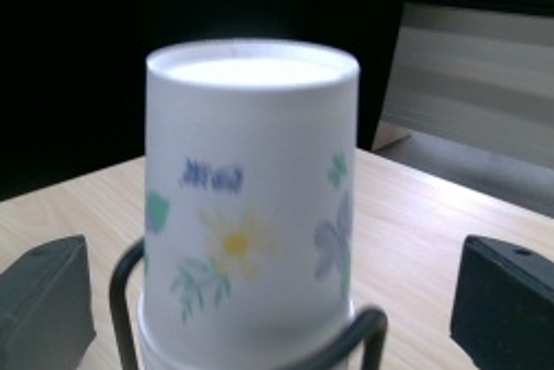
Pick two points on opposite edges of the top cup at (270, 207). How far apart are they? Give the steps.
True span: about 5.4 cm
Edges: (145, 205), (350, 209)
Apparent span = sqrt((350 - 145)^2 + (209 - 205)^2) = 205 px
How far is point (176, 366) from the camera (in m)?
0.136
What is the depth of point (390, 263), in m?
0.369
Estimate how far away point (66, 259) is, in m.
0.088
